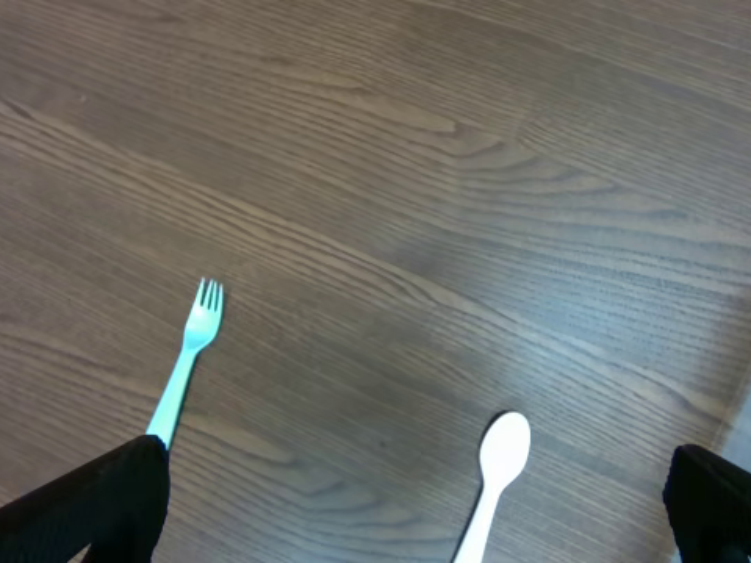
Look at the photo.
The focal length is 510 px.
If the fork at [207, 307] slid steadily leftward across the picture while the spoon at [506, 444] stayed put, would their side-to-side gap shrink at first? No.
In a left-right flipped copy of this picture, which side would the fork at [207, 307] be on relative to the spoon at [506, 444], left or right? Right.
